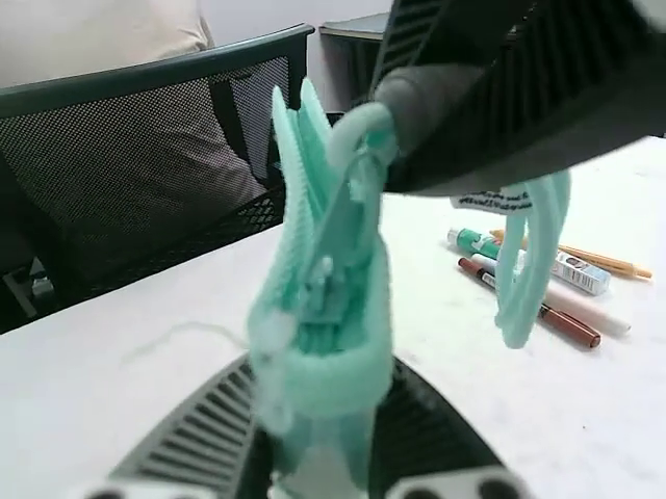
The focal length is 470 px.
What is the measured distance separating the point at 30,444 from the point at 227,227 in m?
0.408

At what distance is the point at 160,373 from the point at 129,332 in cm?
8.5

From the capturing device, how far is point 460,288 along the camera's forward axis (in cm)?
40.4

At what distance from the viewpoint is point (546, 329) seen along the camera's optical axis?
34.6 cm

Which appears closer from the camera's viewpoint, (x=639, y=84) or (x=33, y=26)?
(x=639, y=84)

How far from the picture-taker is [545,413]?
0.291 m

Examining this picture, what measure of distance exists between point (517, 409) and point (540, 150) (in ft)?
0.856

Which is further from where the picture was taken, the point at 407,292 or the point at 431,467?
the point at 407,292

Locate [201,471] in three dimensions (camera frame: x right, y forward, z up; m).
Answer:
(-0.023, 0.080, -0.038)

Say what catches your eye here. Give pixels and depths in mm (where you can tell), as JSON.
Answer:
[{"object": "black mesh chair", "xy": [136, 177]}, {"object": "pouch", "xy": [328, 301]}, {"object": "pens", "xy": [568, 325], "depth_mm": 335}]

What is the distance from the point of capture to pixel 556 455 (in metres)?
0.267

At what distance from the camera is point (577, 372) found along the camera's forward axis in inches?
12.21

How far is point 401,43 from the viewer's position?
11.5 cm

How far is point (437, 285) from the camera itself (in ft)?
1.359

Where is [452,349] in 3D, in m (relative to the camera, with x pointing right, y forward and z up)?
(0.086, 0.349, -0.074)

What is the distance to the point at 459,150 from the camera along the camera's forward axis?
9.1 centimetres

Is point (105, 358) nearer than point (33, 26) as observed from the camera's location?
Yes

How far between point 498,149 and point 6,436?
455 mm
